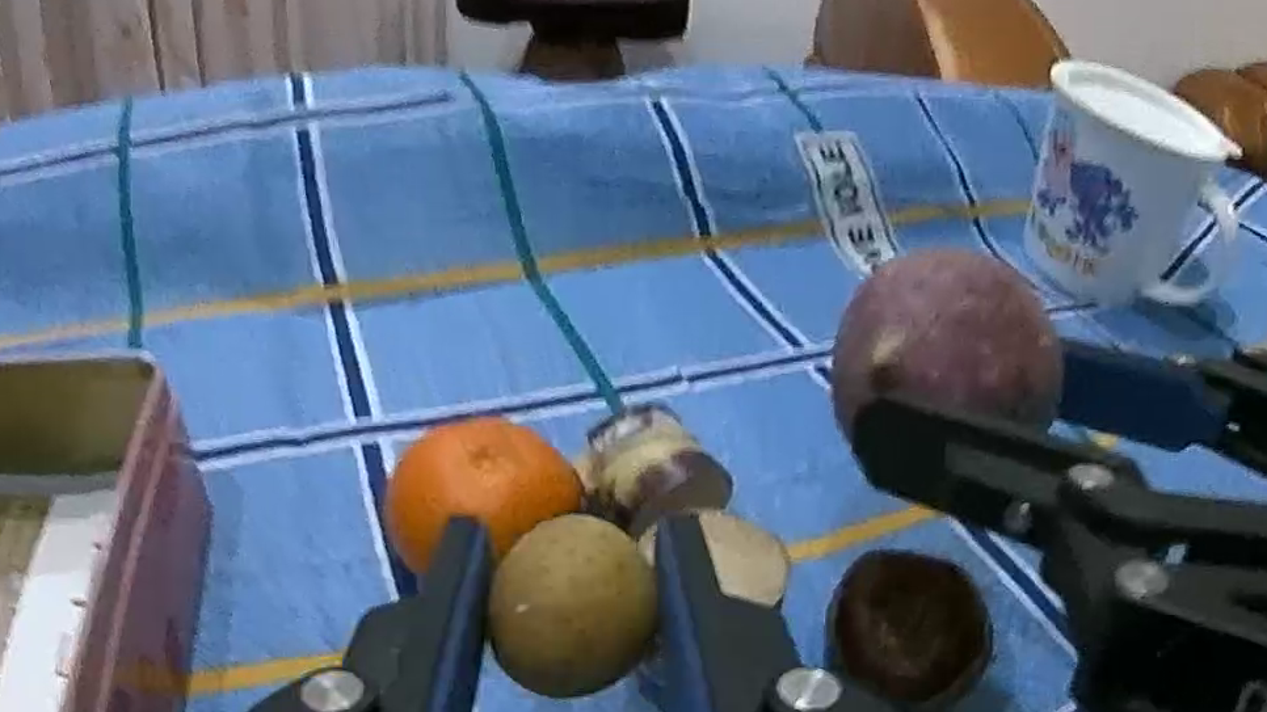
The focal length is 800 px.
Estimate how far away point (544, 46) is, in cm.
197.4
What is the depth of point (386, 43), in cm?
208.6
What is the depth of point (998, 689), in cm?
16.3
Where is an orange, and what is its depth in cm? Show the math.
Location: (496, 472)
Endpoints: (384, 507), (575, 472)
Size in pixels = √((575 - 384)² + (507 - 472)²) = 194 px
True size ≈ 4.6 cm
Depth = focal length × true size / size in pixels = 800 × 4.6 / 194 = 19.0 cm
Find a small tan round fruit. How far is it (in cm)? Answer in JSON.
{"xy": [576, 609], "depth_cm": 10.4}
